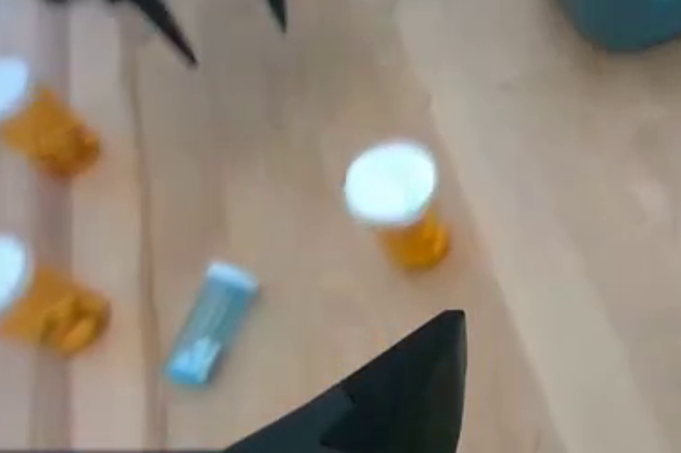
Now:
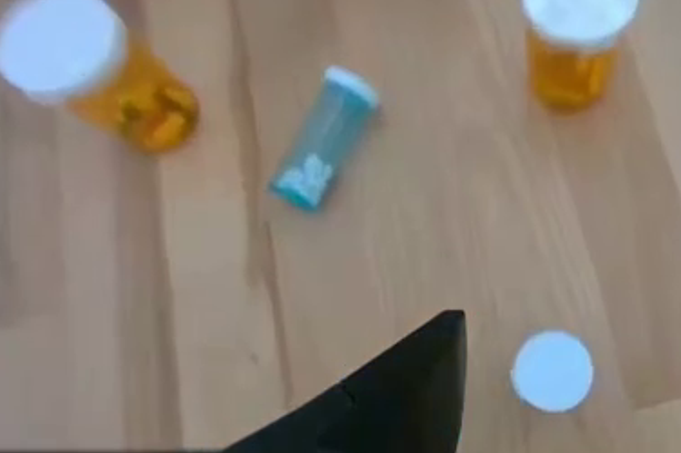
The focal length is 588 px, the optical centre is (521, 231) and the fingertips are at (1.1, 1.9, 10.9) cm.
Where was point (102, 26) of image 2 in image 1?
[10, 261]
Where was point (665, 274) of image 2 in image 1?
[510, 401]
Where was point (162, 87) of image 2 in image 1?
[78, 298]
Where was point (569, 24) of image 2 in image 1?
[384, 207]
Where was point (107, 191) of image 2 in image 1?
[25, 393]
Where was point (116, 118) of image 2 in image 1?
[37, 329]
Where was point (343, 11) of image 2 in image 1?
[233, 217]
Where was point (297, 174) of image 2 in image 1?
[188, 356]
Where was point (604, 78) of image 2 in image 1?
[448, 238]
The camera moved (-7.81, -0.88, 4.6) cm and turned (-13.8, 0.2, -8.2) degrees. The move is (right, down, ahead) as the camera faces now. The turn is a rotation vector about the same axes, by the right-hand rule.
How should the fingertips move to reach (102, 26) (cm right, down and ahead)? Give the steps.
Same point in image 1: (10, 261)
Lens distortion: small
With the camera's turn undone = (10, 261) rotated by (13.8, -0.2, 8.2) degrees = (1, 41)
Parallax in x = 1 - 102 = -101 px
Pixels from centre = 1 - 521 = -520 px
Depth = (focal length · move right - pixels from centre · move ahead) / parallax = (588 · (-7.81) - (-520) · 4.6) / (-101) = (-4592.28 - (-2392)) / (-101) = -2200.28 / (-101) = 21.8 cm
Right of the camera ≈ -15.7 cm
Down from the camera ≈ -7.7 cm
From the fingertips = (right, down, depth) - fingertips = (-15.7, -7.7, 21.8) - (1.1, 1.9, 10.9) = (-16.8, -9.6, 10.9) cm
Is that point where the fingertips would close? no
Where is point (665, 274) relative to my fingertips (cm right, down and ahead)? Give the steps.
Same point in image 1: (510, 401)
Lens distortion: small
With the camera's turn undone = (510, 401) rotated by (13.8, -0.2, 8.2) degrees = (495, 252)
Parallax in x = 495 - 665 = -170 px
Pixels from centre = 495 - 521 = -26 px
Depth = (focal length · move right - pixels from centre · move ahead) / parallax = (588 · (-7.81) - (-26) · 4.6) / (-170) = (-4592.28 - (-119.6)) / (-170) = -4472.68 / (-170) = 26.3 cm
Right of the camera = (x - centre x) · depth / focal length = (665 - 521) · 26.3 / 588 = 6.4 cm
Down from the camera = (y - centre y) · depth / focal length = (274 - 231) · 26.3 / 588 = 1.9 cm
From the fingertips = (right, down, depth) - fingertips = (6.4, 1.9, 26.3) - (1.1, 1.9, 10.9) = (5.3, 0.0, 15.4) cm
Is that point where the fingertips would close? no
